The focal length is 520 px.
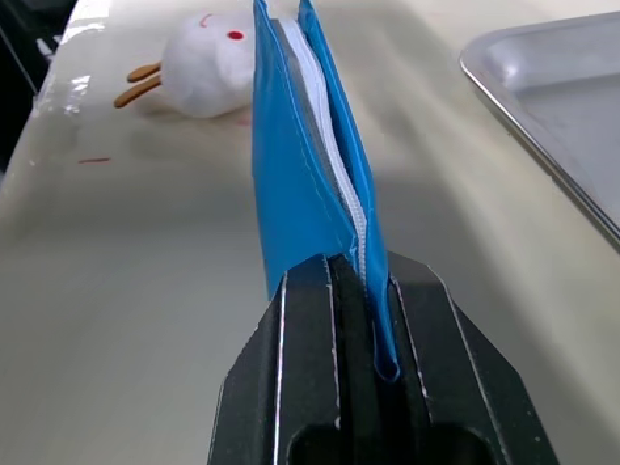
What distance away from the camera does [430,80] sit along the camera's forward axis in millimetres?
296

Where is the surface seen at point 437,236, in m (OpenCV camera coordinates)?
(0.049, 0.001, 0.200)

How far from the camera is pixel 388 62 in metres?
0.317

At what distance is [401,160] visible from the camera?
9.40 inches

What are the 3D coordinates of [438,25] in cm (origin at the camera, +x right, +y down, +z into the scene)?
(8.9, -14.4, 35.8)

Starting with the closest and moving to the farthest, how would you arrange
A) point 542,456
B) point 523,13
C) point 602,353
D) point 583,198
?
point 542,456 → point 602,353 → point 583,198 → point 523,13

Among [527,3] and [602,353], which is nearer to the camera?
[602,353]

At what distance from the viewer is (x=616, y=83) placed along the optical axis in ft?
0.926

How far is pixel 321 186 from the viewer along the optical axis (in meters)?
0.104

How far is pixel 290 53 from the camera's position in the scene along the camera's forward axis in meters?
0.147

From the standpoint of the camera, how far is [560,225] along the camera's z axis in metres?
0.201

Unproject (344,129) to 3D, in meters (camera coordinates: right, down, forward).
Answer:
(0.008, -0.023, 0.116)

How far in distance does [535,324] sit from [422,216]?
0.202 feet

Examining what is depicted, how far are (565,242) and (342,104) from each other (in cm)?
11.9

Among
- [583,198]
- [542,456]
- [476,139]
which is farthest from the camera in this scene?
[476,139]

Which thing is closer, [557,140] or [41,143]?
[557,140]

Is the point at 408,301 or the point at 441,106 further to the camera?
the point at 441,106

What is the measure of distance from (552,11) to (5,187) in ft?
1.215

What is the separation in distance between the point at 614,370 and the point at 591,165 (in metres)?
0.107

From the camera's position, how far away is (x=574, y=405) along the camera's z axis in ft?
0.481

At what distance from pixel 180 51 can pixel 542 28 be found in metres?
0.197

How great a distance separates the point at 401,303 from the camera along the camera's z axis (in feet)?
0.234

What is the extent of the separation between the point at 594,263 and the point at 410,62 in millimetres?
179
